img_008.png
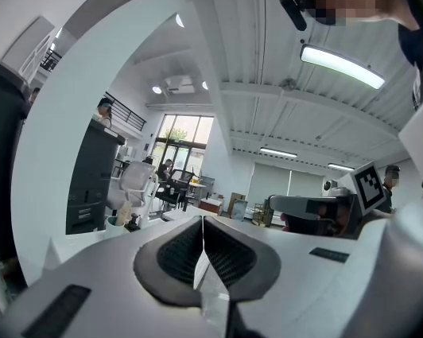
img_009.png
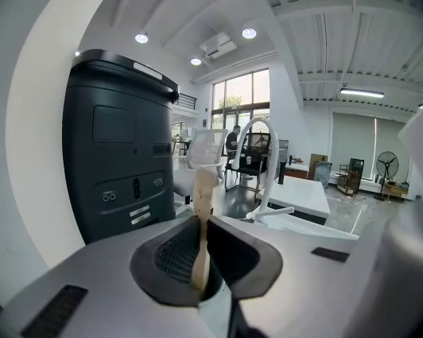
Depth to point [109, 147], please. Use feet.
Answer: 1 foot
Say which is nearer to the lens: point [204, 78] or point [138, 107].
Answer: point [138, 107]
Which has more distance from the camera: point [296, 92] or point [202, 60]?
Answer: point [202, 60]
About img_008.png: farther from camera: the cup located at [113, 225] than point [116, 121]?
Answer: nope
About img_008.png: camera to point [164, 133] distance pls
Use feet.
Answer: 21 feet
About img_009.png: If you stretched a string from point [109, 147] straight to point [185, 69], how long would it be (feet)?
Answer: 24 feet
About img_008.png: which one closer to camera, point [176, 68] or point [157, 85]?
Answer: point [176, 68]
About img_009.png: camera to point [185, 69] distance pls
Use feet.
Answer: 17 feet
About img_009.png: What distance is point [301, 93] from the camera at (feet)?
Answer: 8 feet
